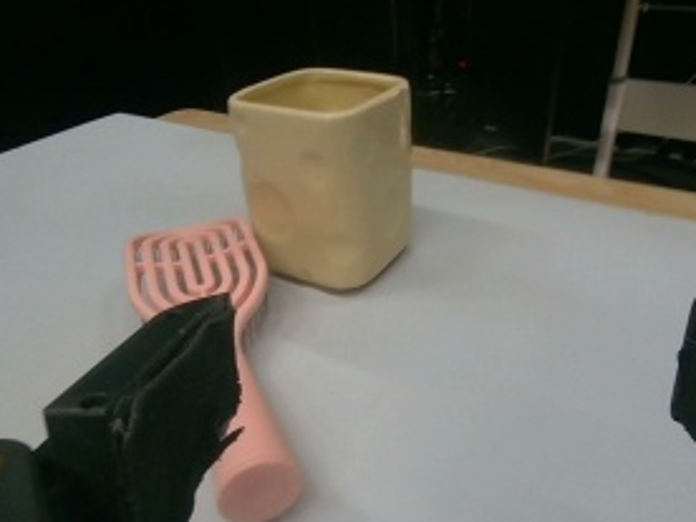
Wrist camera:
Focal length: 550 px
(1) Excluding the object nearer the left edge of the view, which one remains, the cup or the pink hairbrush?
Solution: The cup.
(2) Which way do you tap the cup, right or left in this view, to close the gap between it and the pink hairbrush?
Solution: Left.
